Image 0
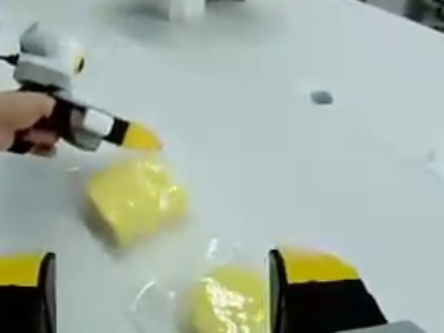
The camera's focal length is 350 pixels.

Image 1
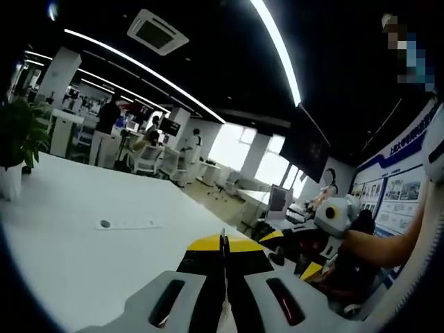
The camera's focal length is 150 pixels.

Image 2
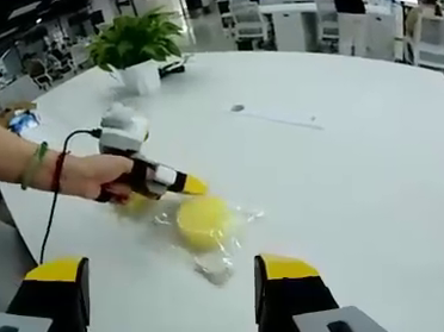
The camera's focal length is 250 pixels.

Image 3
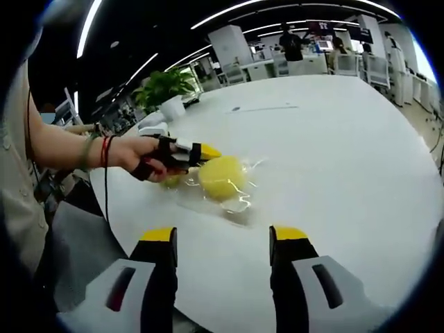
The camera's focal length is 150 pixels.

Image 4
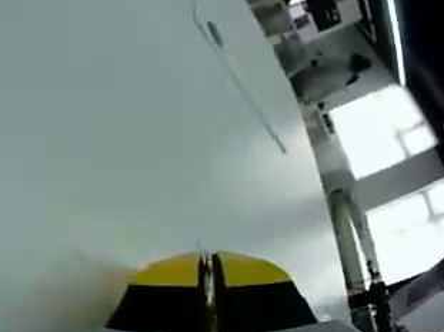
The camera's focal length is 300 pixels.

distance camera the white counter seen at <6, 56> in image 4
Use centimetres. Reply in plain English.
The white counter seen at <6, 56> in image 4 sits 8.7 centimeters from the camera.

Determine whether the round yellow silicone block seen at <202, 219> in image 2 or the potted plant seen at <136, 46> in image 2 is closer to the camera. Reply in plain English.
Of the round yellow silicone block seen at <202, 219> in image 2 and the potted plant seen at <136, 46> in image 2, the camera is closer to the round yellow silicone block.

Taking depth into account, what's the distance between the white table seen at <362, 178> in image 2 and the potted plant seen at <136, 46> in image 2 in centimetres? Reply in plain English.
The potted plant seen at <136, 46> in image 2 lies at a distance from the white table seen at <362, 178> in image 2 of about 80.2 centimeters.

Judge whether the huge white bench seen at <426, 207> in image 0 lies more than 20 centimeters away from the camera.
Yes

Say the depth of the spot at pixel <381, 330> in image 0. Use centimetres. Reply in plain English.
By my estimate, the spot at pixel <381, 330> in image 0 is 6.5 centimeters from the camera.

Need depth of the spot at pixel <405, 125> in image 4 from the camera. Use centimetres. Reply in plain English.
The scene depth at the spot at pixel <405, 125> in image 4 is 471.5 centimeters.

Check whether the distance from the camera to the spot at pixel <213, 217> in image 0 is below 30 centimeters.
No

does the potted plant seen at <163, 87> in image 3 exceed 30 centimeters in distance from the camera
Yes

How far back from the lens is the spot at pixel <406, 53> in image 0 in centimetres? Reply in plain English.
The distance between the camera and the spot at pixel <406, 53> in image 0 comes out to 72.3 centimeters.

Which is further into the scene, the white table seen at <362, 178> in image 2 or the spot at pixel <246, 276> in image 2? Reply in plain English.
Of the two, the white table seen at <362, 178> in image 2 and the spot at pixel <246, 276> in image 2, the farther is the white table seen at <362, 178> in image 2.

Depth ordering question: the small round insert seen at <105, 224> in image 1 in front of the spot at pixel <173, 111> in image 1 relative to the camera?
Yes

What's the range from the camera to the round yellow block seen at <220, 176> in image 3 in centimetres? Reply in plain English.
The distance from the camera to the round yellow block seen at <220, 176> in image 3 is 23.4 centimeters.

